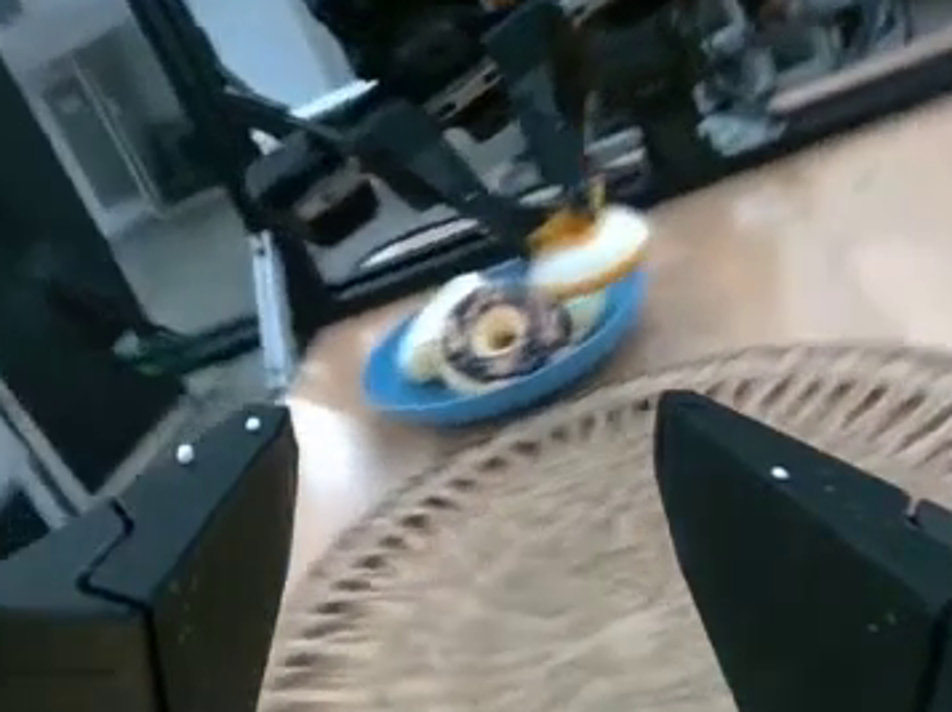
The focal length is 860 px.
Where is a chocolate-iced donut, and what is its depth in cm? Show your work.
Pixel: (508, 326)
Endpoints: (442, 352), (566, 310)
Span in pixels = sqrt((566 - 442)^2 + (352 - 310)^2) = 131 px
Physical span: about 7.8 cm
Distance = focal length * physical span / span in pixels = 860 * 7.8 / 131 = 51.2 cm
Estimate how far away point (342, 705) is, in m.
0.345
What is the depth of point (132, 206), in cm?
418.7
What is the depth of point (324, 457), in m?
0.571
